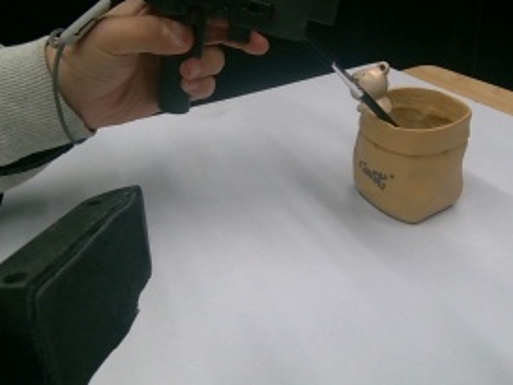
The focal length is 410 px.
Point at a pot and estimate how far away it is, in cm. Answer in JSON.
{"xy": [410, 169], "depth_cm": 27.3}
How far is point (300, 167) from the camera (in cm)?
37.8
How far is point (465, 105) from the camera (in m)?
0.281
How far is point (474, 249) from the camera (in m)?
0.271
